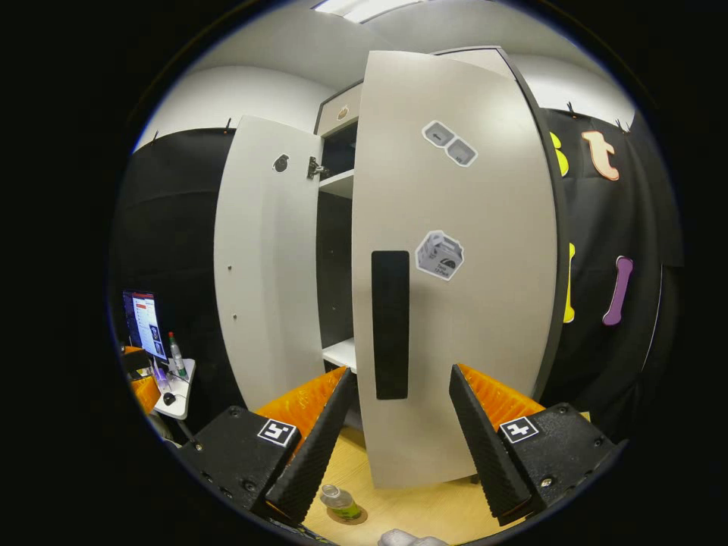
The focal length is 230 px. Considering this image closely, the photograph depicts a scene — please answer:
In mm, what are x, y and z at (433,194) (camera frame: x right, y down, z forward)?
(78, -107, 247)

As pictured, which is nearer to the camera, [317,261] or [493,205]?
[493,205]

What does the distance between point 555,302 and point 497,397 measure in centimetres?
21.0

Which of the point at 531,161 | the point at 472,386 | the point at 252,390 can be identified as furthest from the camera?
the point at 252,390

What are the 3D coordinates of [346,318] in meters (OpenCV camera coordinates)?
(-0.048, 0.135, 0.594)

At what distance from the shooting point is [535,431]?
4.4 cm

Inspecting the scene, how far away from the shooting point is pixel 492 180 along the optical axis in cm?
22.8

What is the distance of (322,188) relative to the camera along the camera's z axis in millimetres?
499

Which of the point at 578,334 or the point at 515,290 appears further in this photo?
the point at 578,334

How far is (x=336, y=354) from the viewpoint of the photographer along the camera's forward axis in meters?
0.512

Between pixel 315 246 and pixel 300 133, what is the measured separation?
32.9cm

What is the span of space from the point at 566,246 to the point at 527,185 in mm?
103

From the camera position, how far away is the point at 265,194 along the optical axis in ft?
1.307

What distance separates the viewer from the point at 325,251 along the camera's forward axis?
1.760 feet

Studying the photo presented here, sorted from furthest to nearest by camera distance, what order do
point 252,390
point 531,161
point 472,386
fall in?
1. point 252,390
2. point 531,161
3. point 472,386

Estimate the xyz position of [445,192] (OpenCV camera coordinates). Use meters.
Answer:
(0.092, -0.111, 0.244)

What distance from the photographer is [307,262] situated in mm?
498

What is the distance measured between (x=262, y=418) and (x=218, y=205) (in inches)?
15.82

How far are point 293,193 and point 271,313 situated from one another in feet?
0.937

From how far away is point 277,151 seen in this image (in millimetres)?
395

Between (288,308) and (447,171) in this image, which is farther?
(288,308)

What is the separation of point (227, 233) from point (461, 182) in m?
0.385

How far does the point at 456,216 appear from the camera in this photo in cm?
24.3
